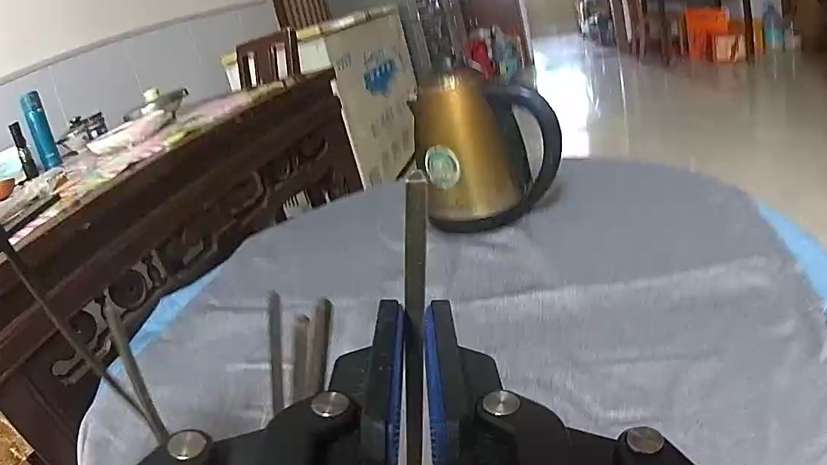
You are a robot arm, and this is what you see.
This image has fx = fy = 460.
For a narrow frame that holds only half the photo, right or left, which half should go in so the part of the grey cloth @ (645, 298) is excluded?
A. right B. left
Answer: B.
Pushing it away from the image centre, which direction does the grey cloth @ (645, 298) go: left or right?
A. left B. right
Answer: B.
With the camera held level facing south, which way from centre lies the carved wooden sideboard @ (174, 213), west or east?
A. west B. east
Answer: B.
